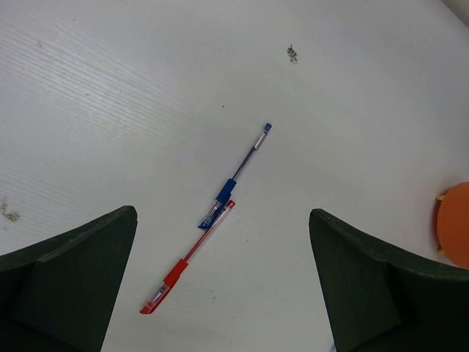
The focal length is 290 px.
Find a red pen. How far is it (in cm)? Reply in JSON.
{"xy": [173, 276], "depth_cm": 29.8}
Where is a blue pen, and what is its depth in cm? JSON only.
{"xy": [223, 196], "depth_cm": 32.2}
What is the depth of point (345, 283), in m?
0.102
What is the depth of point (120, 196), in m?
0.285
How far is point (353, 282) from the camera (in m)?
0.095
